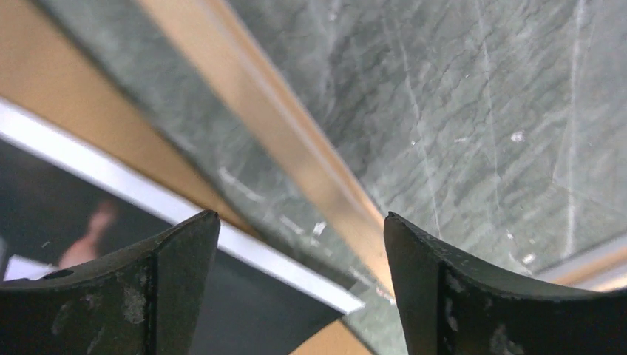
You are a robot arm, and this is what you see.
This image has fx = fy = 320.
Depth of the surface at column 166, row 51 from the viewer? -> 12.5 cm.
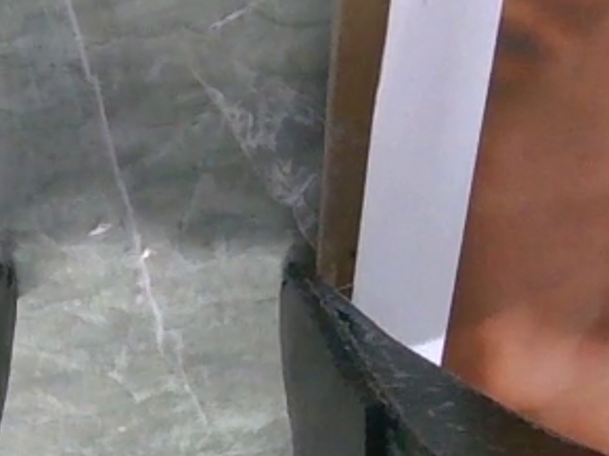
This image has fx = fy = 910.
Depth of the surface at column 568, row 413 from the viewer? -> 16.8 cm.
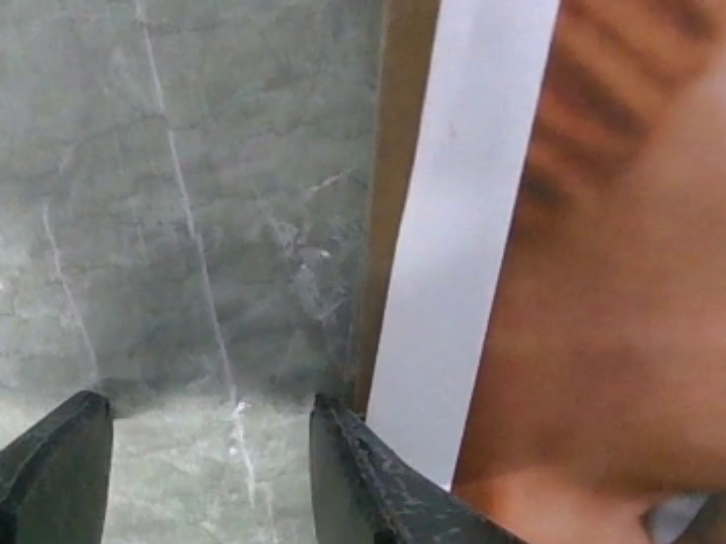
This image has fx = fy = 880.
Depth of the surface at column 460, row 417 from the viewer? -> 14.7 cm.
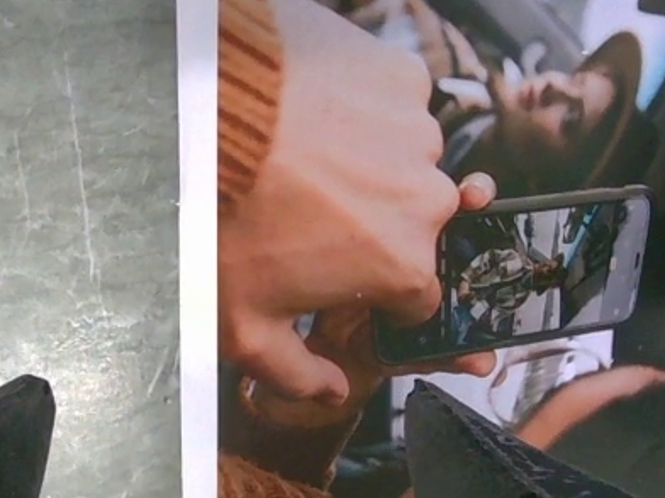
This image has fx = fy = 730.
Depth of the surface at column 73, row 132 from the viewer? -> 28.2 cm.
